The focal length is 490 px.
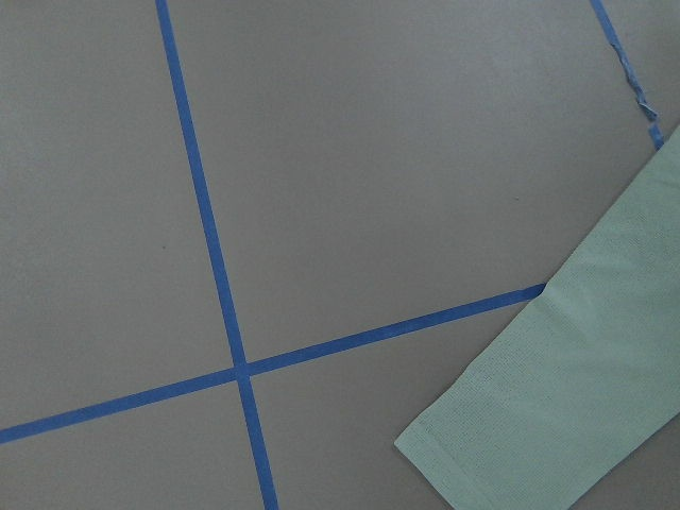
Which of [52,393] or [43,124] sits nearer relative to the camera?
[52,393]

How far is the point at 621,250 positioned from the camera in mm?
414

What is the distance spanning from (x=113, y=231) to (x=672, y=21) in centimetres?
54.8

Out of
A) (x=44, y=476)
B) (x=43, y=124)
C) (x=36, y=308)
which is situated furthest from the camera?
(x=43, y=124)

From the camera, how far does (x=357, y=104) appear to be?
43.8 centimetres

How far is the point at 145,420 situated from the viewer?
14.71 inches

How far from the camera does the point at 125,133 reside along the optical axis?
425mm

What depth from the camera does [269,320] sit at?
15.49 inches

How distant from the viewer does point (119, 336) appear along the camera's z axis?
15.22 inches

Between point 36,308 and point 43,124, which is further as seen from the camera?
point 43,124

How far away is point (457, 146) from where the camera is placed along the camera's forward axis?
0.433m

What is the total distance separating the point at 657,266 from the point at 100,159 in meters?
0.477

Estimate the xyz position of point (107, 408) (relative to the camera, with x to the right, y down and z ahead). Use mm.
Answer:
(-177, 114, 375)

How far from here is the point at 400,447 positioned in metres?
0.375

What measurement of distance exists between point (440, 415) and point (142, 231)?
0.919ft

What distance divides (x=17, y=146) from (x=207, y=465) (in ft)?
1.017

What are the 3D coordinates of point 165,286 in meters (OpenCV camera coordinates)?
(-0.141, 0.023, 0.397)

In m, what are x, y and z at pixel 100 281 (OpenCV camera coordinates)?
(-0.192, 0.019, 0.396)

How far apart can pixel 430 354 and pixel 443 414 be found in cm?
4.7

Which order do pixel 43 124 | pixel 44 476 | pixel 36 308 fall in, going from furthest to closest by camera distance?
pixel 43 124 → pixel 36 308 → pixel 44 476

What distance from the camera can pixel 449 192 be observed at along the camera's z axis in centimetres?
42.3

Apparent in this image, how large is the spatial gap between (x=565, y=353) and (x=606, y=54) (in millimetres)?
282
